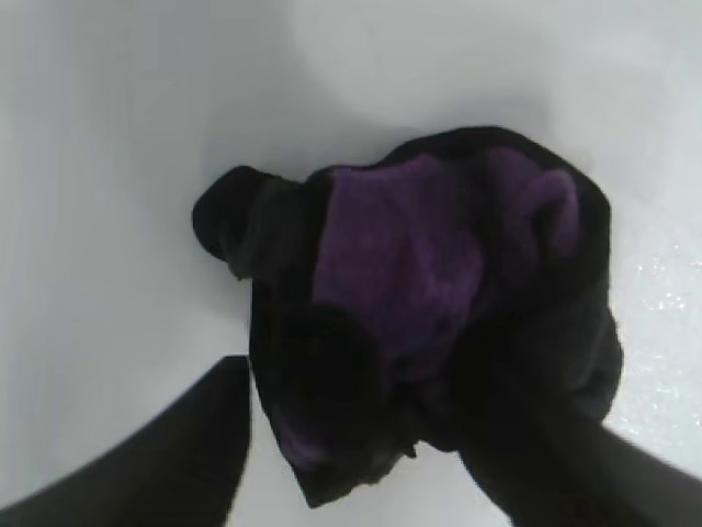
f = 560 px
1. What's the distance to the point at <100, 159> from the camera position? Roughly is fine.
~0.17 m.
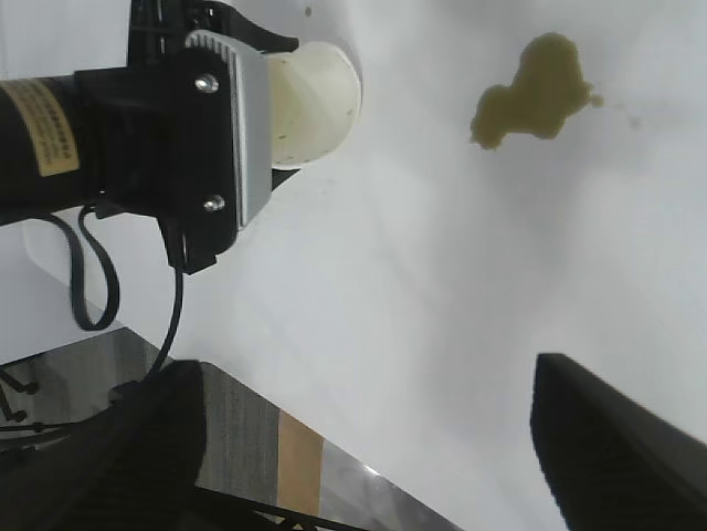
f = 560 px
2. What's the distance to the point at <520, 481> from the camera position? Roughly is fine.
~0.35 m.
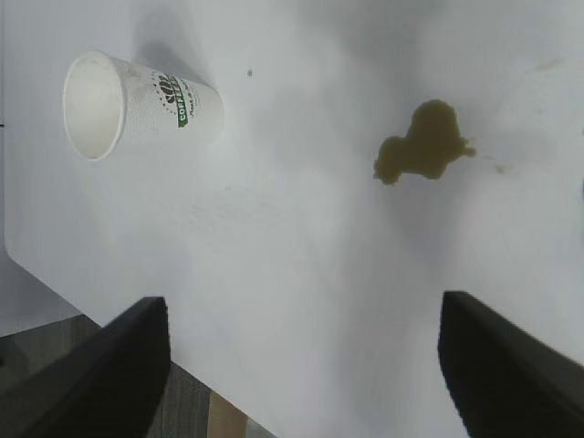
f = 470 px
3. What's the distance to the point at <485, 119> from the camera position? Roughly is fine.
~0.29 m.
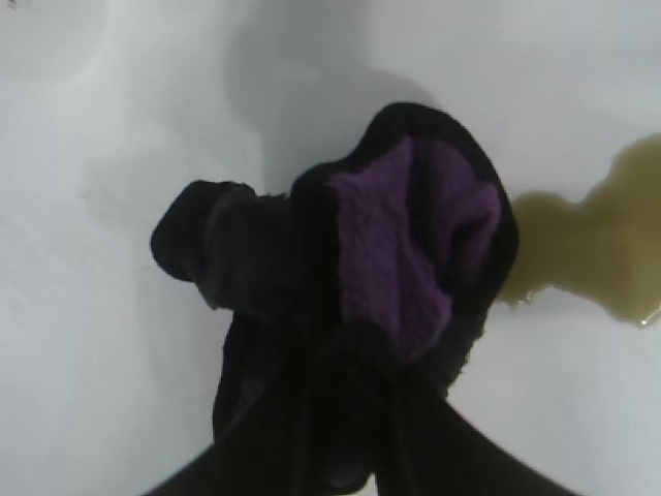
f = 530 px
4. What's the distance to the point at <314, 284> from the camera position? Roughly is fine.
~0.10 m.
